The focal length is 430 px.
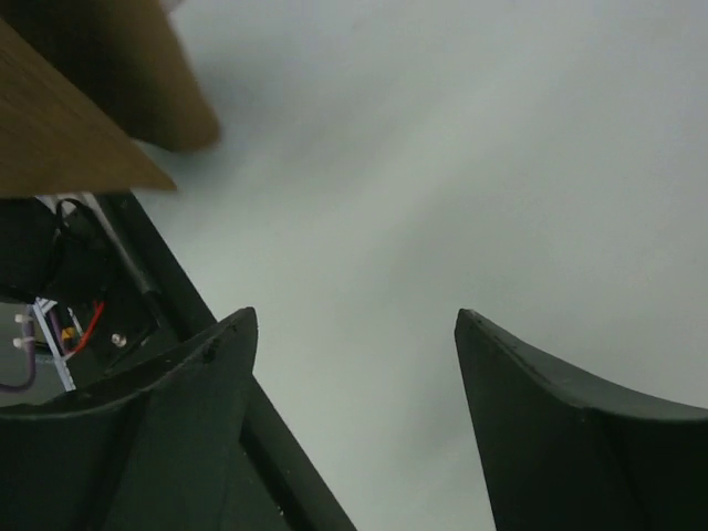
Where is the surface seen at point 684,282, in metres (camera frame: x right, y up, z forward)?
(0.233, -0.014, 0.299)

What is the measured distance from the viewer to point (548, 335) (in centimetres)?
31.7

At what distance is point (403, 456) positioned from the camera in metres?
0.326

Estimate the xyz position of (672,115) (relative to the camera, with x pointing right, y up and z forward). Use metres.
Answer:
(0.249, 0.115, 0.333)

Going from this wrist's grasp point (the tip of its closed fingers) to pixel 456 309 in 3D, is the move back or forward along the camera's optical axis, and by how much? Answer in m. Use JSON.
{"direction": "forward", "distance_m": 0.195}

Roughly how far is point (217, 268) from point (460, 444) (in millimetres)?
275

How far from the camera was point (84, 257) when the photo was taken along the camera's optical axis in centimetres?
42.7

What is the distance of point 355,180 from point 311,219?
5.6 cm

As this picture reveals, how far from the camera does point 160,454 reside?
79 mm

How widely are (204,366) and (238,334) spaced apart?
0.091 feet

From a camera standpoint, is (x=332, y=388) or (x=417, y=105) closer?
(x=332, y=388)

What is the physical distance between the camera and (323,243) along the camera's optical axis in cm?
40.1

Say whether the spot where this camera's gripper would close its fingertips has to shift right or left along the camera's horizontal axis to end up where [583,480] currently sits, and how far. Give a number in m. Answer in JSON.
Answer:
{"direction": "right", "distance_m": 0.037}

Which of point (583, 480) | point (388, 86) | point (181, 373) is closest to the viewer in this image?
point (583, 480)

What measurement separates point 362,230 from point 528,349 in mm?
295

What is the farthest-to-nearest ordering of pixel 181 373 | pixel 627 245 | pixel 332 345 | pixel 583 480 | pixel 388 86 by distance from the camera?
pixel 388 86, pixel 332 345, pixel 627 245, pixel 181 373, pixel 583 480

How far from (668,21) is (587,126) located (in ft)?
0.370

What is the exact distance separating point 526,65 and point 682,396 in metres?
0.293

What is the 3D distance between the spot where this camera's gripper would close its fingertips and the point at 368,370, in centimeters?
21.6

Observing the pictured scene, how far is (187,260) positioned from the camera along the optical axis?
0.443 m

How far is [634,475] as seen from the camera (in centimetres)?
5.6

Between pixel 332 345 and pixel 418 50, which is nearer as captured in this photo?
pixel 332 345

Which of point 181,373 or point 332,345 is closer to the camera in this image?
point 181,373

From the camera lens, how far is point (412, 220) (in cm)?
37.9

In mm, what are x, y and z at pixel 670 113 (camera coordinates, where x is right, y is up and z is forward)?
(248, 117, 333)

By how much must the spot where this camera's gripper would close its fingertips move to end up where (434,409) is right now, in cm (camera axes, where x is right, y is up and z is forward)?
(6.2, -9.6, 17.9)

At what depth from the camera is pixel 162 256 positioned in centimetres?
45.6
